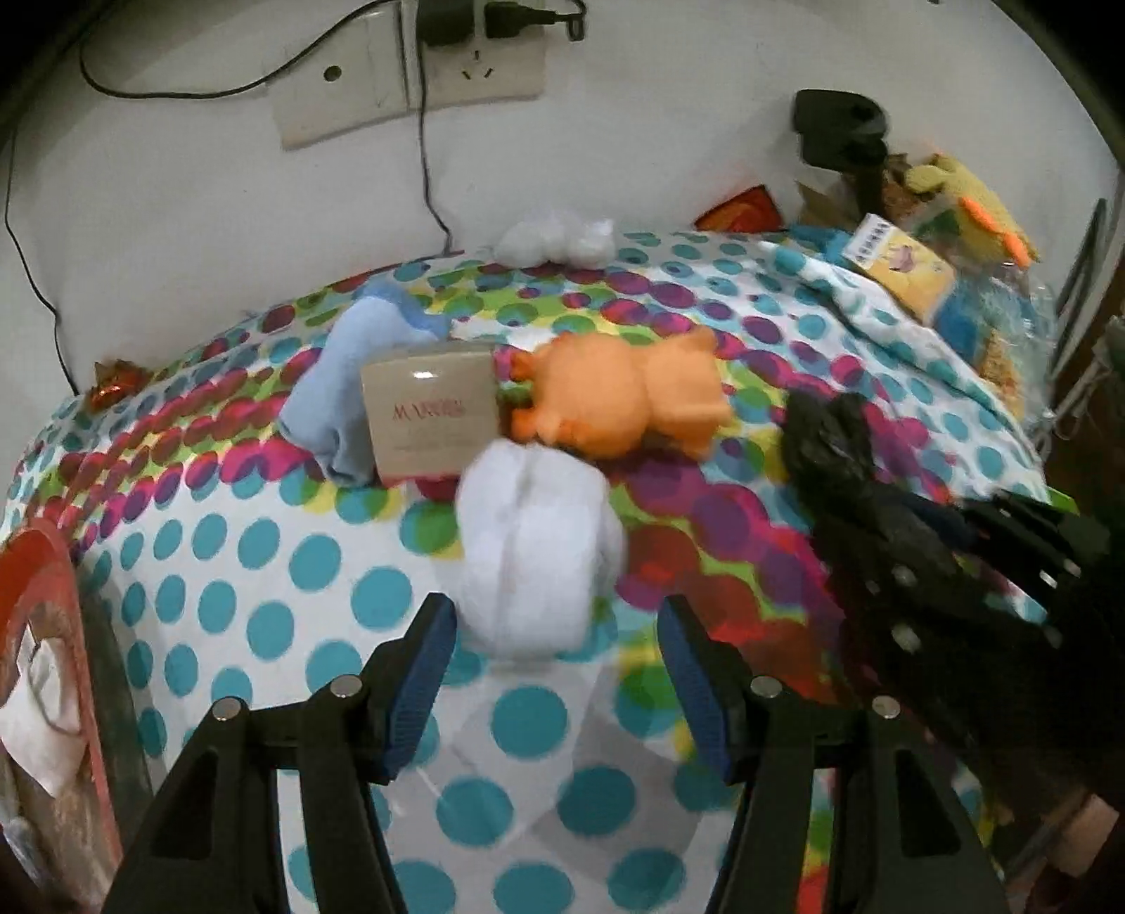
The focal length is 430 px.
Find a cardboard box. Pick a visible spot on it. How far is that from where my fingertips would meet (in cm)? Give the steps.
Where the fingertips would meet: pixel (554, 597), depth ≈ 13.1 cm
Cardboard box: pixel (431, 404), depth ≈ 13.4 cm
Ahead = object depth − fingertip depth = 13.4 − 13.1 = 0.3 cm
Right of the fingertips ≈ -4.0 cm
Down from the fingertips ≈ -6.1 cm
Straight-line distance = √(ahead² + right² + down²) = √(0.3² + (-4.0)² + (-6.1)²) = 7.3 cm
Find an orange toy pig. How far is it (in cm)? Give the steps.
Location: (603, 391)
Opposite edges: (533, 394), (724, 392)
Size in pixels = √((724 − 533)² + (394 − 392)²) = 191 px
True size ≈ 6.9 cm
Distance from the camera = focal length × true size ÷ size in pixels = 430 × 6.9 ÷ 191 = 15.5 cm
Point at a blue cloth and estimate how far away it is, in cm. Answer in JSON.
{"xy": [322, 417], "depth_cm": 14.2}
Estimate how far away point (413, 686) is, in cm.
8.0
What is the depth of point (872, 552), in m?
0.116
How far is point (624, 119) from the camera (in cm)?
21.9
